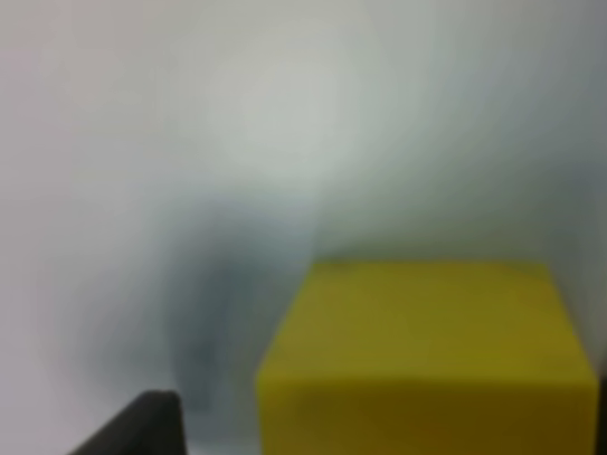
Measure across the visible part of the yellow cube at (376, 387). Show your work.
Actual size ≈ 4.3 cm
Opposite edges: (257, 387), (597, 387)
Apparent size = 597 - 257 = 340 px
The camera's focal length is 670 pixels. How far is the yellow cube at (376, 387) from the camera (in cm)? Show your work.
Depth = focal length × actual size / apparent size = 670 × 4.3 / 340 = 8.5 cm
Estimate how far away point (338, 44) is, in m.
0.106
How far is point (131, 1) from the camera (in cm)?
10.9
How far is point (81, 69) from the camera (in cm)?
11.3
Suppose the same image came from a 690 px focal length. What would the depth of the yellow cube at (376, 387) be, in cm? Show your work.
Depth = focal length × actual size / apparent size = 690 × 4.3 / 340 = 8.7 cm
